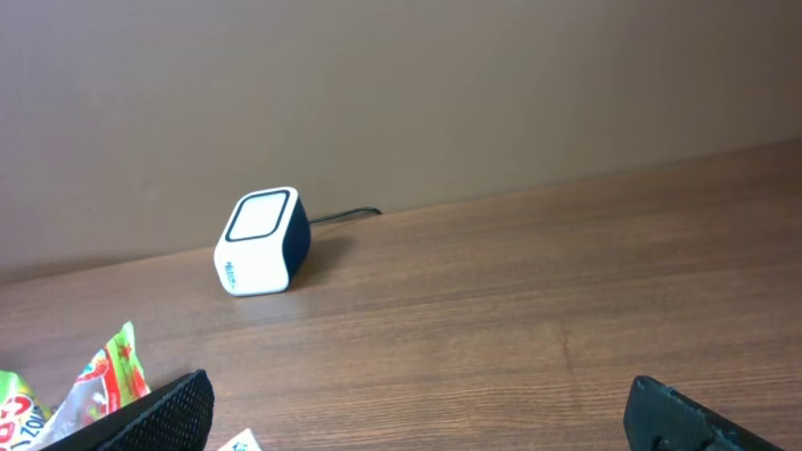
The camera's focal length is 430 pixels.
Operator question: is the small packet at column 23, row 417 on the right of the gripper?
No

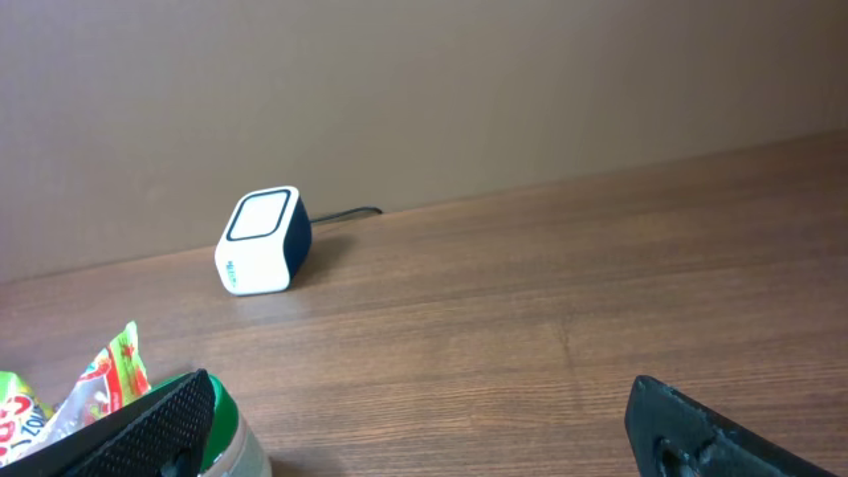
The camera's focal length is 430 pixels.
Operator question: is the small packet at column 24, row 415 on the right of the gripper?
No

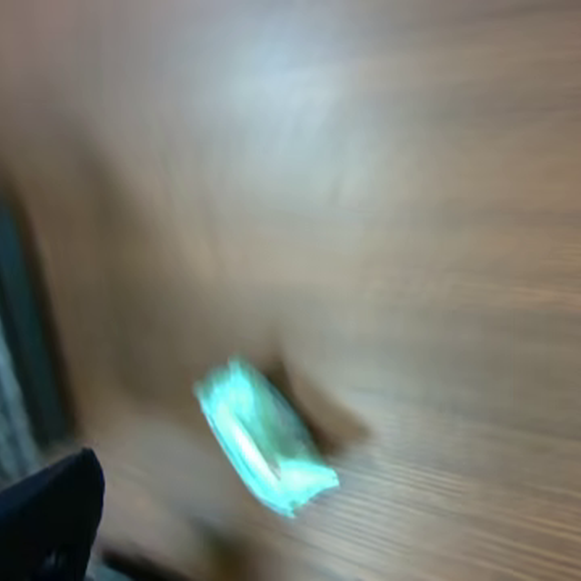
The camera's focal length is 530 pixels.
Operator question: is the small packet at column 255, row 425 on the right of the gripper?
No

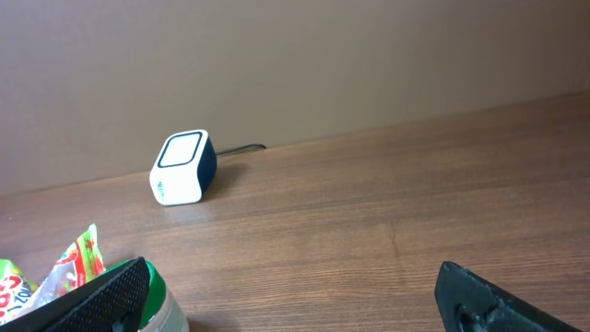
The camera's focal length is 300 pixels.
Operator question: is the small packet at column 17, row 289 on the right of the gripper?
No

